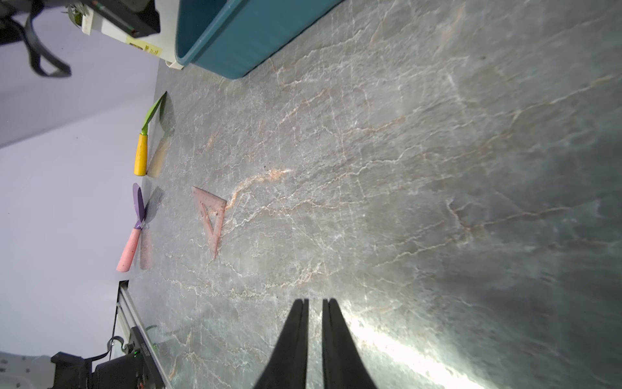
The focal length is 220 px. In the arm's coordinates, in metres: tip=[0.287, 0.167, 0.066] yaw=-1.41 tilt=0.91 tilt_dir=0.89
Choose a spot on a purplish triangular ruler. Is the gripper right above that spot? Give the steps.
Purplish triangular ruler: at (210, 204)
Going straight down, the gripper lands at: (373, 288)
Gap right in the picture ≈ -0.231 m
Gap up in the picture ≈ 0.064 m
Picture right, in the arm's axes = (cos(yaw), sin(yaw)) = (cos(-1.41), sin(-1.41)) = (0.160, -0.987)
Picture up, in the arm's axes = (-sin(yaw), cos(yaw)) = (0.987, 0.160)
Move = gap right × picture right + gap up × picture up = -0.231 × (0.160, -0.987) + 0.064 × (0.987, 0.160) = (0.026, 0.238) m
Goal = tip + move = (0.287, 0.167) + (0.026, 0.238) = (0.313, 0.405) m
Distance to move = √(0.026² + 0.238²) = 0.239 m
Lined up (within 0.02 m)? 0.239 ≥ 0.02, so no
